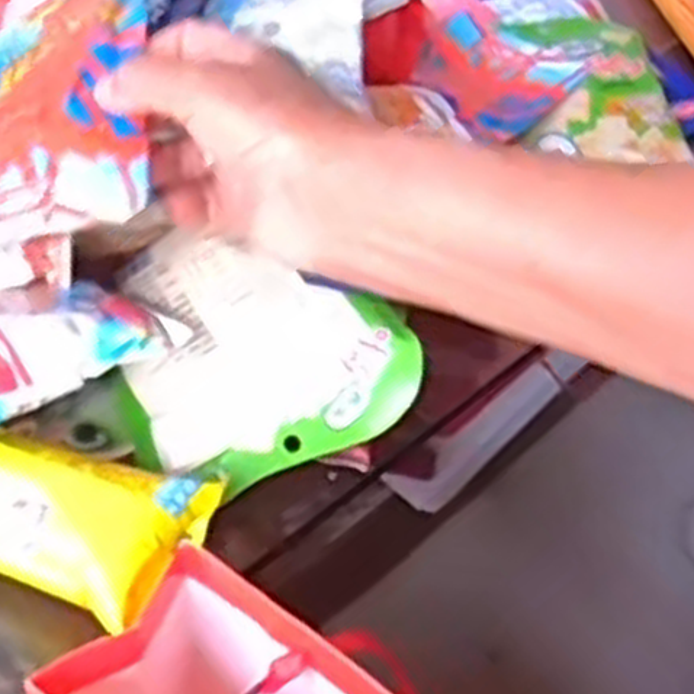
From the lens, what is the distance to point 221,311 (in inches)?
19.67

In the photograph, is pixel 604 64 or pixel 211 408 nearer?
pixel 211 408

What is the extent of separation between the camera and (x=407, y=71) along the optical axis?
2.104ft

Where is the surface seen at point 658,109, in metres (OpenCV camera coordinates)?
(0.189, -0.144, 0.674)

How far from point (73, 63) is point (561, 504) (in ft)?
2.284

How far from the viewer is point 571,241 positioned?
0.340 metres

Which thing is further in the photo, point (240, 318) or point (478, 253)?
point (240, 318)

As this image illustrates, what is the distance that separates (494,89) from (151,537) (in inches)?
14.30

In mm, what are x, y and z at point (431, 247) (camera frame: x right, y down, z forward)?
(28, -32, 368)

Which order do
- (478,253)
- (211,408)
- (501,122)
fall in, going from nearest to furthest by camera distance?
(478,253) < (211,408) < (501,122)

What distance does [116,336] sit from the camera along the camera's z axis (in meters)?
0.456

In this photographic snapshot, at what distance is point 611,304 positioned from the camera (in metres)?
0.337

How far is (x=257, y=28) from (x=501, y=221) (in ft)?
0.791

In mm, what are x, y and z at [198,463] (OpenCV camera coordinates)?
(-60, 47, 483)

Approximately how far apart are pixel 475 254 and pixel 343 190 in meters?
0.049

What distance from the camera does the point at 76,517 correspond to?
430 millimetres

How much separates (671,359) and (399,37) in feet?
1.174

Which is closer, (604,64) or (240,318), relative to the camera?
(240,318)

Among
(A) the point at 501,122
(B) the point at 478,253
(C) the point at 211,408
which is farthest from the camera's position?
(A) the point at 501,122

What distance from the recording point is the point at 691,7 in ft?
2.609

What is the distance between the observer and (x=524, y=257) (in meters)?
0.349

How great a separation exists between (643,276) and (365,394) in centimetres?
18.2

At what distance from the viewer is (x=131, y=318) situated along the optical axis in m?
0.466
